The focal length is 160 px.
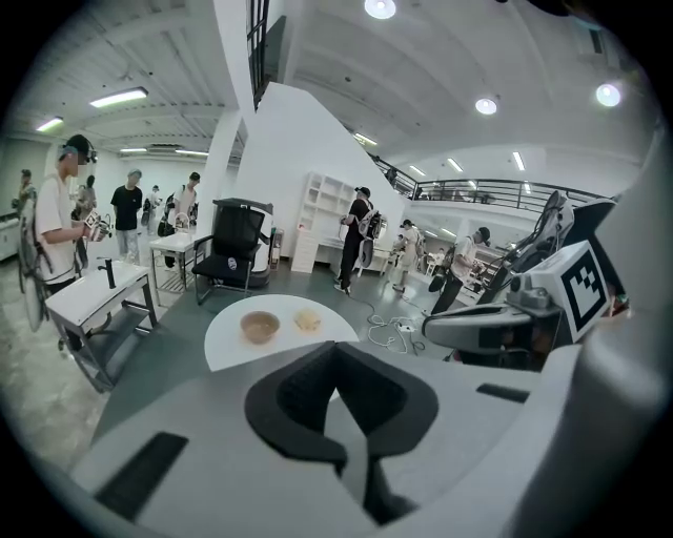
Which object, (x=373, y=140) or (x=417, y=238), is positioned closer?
(x=417, y=238)

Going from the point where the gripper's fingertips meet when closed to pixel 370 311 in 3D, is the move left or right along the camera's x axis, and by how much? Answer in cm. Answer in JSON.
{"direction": "right", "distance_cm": 51.5}

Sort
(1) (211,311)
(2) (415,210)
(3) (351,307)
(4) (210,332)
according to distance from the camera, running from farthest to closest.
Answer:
(2) (415,210)
(3) (351,307)
(1) (211,311)
(4) (210,332)

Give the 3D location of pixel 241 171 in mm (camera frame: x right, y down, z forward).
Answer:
(-1757, -1762, 2463)

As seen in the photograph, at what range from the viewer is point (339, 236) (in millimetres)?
3476

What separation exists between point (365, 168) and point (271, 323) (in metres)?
3.856

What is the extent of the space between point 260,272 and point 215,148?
1825 mm

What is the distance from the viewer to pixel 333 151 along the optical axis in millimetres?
2931

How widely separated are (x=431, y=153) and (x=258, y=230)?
7.897 meters

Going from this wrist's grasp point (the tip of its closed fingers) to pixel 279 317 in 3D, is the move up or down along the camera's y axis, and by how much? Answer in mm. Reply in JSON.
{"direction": "down", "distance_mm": 143}

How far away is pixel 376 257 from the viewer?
408.7 centimetres

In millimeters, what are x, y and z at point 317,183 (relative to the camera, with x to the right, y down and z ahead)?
(-361, -1647, 2950)

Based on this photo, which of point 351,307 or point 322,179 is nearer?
point 351,307

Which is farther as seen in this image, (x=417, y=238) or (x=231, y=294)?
(x=417, y=238)

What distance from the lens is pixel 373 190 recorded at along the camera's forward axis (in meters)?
3.578

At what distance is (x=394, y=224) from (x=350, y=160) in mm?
2038

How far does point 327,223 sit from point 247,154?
6.884ft

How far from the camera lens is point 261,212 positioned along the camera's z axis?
5.196ft

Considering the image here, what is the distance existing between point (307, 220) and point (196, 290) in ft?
7.791

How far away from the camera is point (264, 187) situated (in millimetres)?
2725

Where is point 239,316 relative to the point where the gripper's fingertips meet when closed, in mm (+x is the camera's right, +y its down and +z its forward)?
(-341, 126, 378)

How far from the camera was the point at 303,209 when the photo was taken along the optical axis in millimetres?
2979

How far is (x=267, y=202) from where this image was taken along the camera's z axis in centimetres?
284.1

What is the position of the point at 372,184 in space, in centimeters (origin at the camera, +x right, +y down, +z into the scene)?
(90.5, -195.6, 351.6)

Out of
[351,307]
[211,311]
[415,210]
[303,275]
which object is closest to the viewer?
[211,311]

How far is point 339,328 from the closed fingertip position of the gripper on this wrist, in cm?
52.3

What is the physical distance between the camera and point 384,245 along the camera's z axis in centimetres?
421.4
